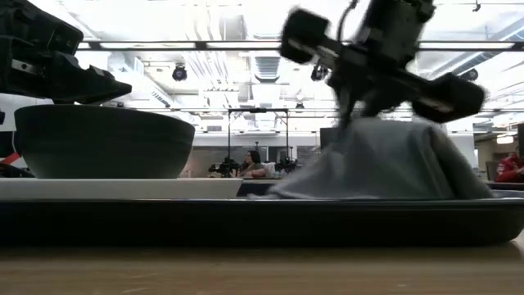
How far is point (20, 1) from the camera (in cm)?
37.0
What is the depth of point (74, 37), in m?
0.382
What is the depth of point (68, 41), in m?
0.377
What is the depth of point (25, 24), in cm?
37.8
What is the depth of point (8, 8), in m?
0.363
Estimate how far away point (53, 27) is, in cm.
34.6
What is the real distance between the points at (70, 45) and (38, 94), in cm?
8.6
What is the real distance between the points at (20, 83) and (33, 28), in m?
0.086
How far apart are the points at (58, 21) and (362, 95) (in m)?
0.401
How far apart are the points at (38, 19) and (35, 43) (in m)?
0.032
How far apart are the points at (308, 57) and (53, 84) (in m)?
0.312
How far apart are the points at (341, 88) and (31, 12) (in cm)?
44.8
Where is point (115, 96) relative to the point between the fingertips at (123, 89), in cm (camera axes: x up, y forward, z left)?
-0.7, 1.1, 1.7
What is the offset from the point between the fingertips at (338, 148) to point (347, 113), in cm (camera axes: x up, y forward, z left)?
3.1, -1.3, -0.4
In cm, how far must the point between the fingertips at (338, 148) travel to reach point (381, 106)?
5.2
